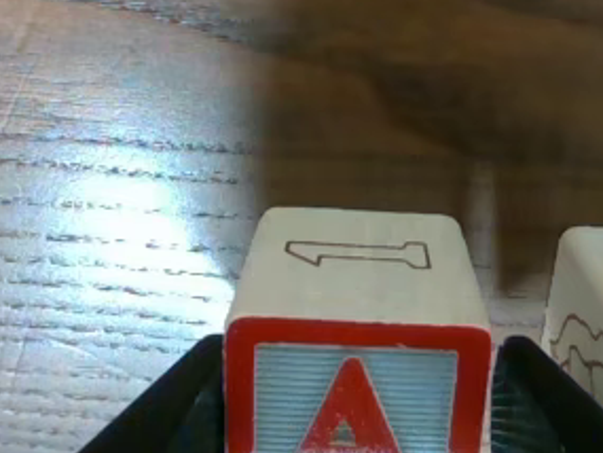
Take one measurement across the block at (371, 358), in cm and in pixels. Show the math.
Real span ≈ 2.8 cm
Edges: (225, 358), (489, 358)
Apparent span = 489 − 225 = 264 px
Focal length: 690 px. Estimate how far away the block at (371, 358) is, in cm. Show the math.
Depth = focal length × real span / apparent span = 690 × 2.8 / 264 = 7.3 cm
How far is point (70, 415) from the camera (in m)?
0.113
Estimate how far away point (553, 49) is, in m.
0.096
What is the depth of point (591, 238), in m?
0.098
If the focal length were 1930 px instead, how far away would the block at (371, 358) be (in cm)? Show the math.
Depth = focal length × real span / apparent span = 1930 × 2.8 / 264 = 20.5 cm
